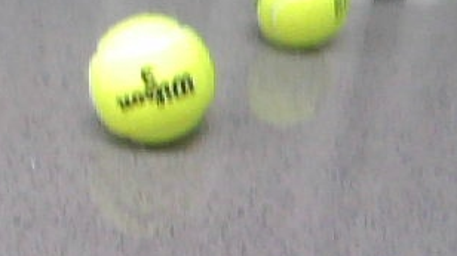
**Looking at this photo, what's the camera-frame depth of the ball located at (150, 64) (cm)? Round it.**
36 centimetres

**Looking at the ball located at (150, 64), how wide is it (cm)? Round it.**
6 centimetres

